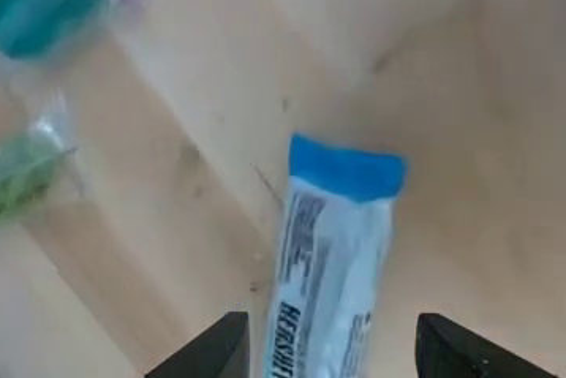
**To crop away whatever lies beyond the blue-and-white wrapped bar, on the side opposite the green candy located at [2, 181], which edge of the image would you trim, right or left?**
Right

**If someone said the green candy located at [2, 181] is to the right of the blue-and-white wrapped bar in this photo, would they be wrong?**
Yes

